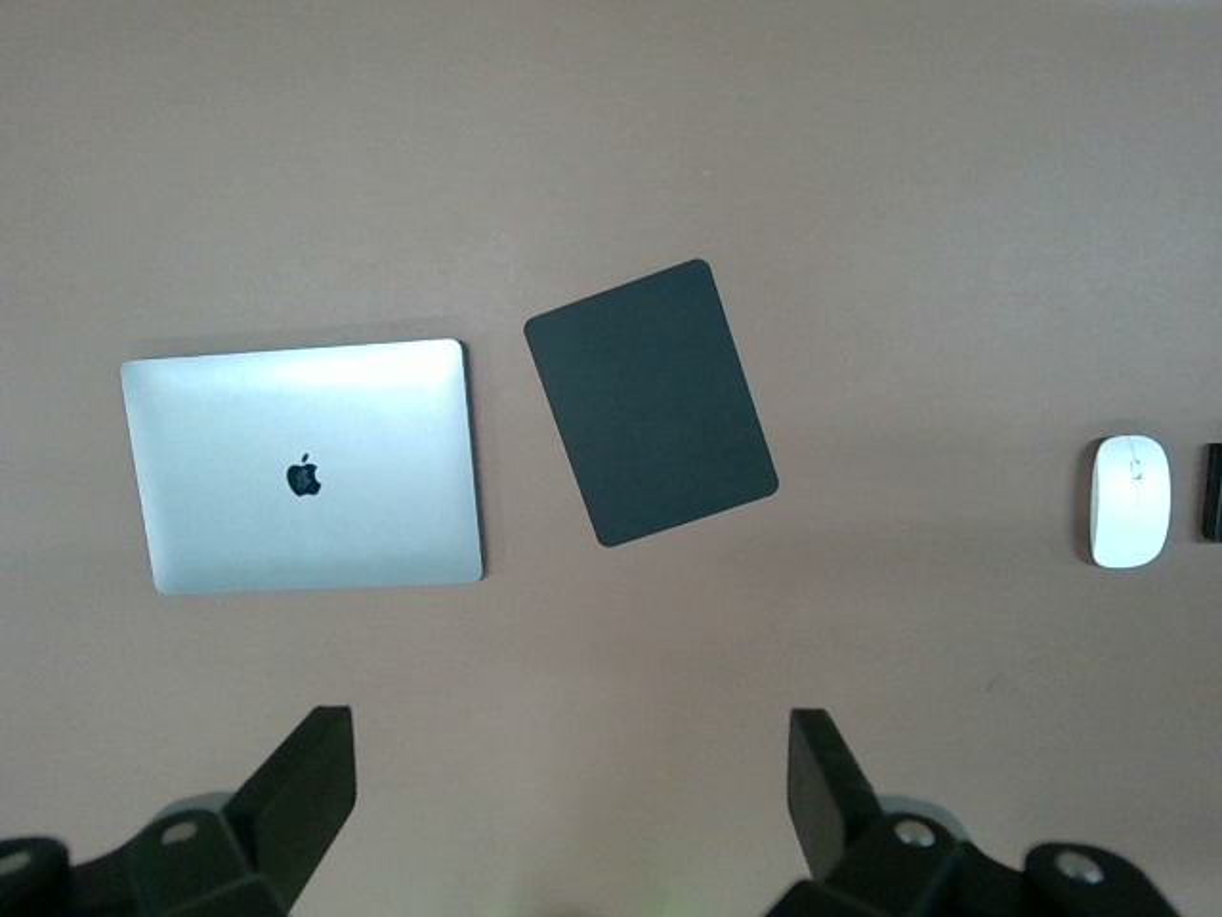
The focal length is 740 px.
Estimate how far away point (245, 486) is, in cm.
65.0
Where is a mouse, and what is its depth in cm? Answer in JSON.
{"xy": [1131, 501], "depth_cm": 60.0}
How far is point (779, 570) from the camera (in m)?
0.648
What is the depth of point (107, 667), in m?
0.693
